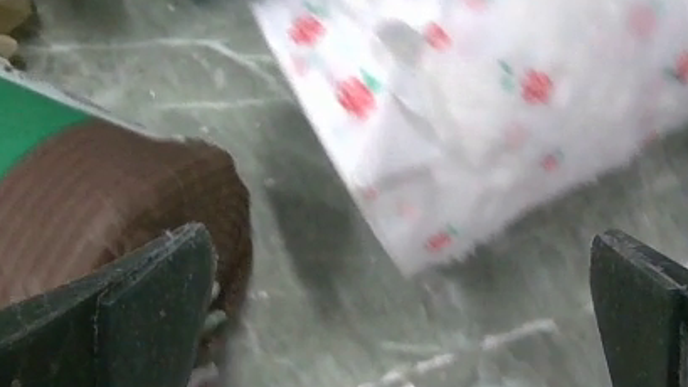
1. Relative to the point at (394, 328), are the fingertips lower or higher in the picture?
higher
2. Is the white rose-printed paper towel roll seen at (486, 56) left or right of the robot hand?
right
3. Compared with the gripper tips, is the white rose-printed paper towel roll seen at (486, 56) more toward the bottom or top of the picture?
top
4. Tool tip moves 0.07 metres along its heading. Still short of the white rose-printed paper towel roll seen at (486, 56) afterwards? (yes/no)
no
